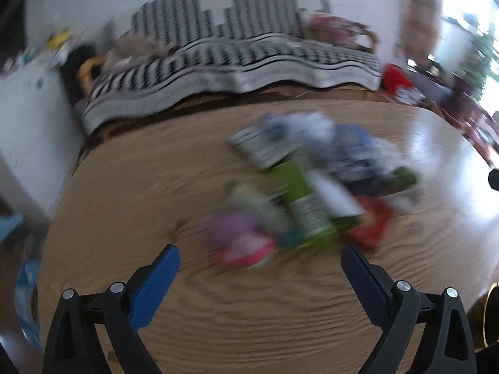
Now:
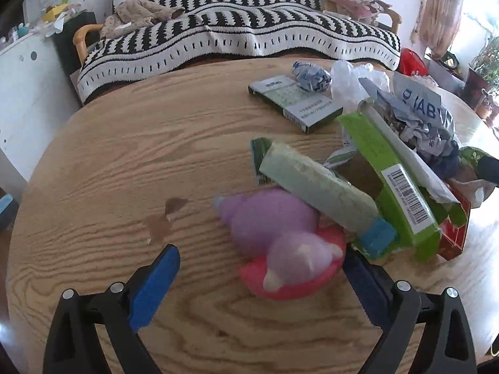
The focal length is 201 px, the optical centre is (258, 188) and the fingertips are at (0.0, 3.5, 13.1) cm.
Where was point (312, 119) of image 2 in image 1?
[270, 162]
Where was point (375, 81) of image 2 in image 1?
[317, 129]
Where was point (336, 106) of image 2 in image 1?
[289, 150]
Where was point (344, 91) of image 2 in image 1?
[295, 138]
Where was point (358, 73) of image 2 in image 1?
[306, 122]
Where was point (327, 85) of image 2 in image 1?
[284, 134]
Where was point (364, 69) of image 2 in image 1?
[313, 117]
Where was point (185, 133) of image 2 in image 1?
[186, 175]
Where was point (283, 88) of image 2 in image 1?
[253, 138]
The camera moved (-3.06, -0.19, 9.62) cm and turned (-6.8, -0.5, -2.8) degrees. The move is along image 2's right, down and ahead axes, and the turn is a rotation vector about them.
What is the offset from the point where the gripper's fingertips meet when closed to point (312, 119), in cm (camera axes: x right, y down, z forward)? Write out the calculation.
Same point in image 1: (270, 162)
Lens distortion: too large to triangulate
Estimated depth: about 18.4 cm
Right of the camera: about 5.3 cm
Down from the camera: about -6.8 cm
From the fingertips = (right, down, depth) - fingertips = (5.3, -6.8, 18.4) - (0.0, 3.5, 13.1) = (5.3, -10.3, 5.3) cm
Would the fingertips close on that exact spot? no
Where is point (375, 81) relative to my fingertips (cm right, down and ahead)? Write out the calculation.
Same point in image 1: (317, 129)
Lens distortion: too large to triangulate
Estimated depth: about 17.3 cm
Right of the camera: about 13.2 cm
Down from the camera: about -12.1 cm
From the fingertips = (right, down, depth) - fingertips = (13.2, -12.1, 17.3) - (0.0, 3.5, 13.1) = (13.2, -15.6, 4.2) cm
Would the fingertips close on that exact spot? no
